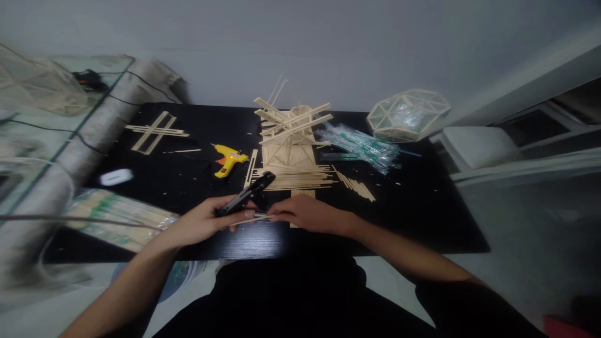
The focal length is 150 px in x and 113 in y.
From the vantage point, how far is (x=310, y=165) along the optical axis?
43.0 cm

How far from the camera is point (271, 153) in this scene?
443 millimetres

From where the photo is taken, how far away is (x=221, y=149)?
0.43 meters

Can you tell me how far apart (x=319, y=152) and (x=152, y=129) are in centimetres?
48.6

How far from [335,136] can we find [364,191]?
0.23 metres

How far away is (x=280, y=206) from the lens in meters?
0.27

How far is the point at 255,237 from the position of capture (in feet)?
1.69

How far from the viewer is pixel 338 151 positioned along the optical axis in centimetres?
47.0

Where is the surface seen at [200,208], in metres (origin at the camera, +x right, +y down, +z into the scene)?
(-0.145, 0.084, 0.233)

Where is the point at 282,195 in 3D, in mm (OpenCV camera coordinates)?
(-30, 96, 397)

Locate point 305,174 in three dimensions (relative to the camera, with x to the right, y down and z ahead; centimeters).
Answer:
(3.2, 2.3, 41.0)

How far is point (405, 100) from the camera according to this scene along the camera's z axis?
1.218ft

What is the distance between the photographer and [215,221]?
0.22 meters

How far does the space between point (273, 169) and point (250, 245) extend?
1.186 ft

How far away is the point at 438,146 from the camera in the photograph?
4.245 feet
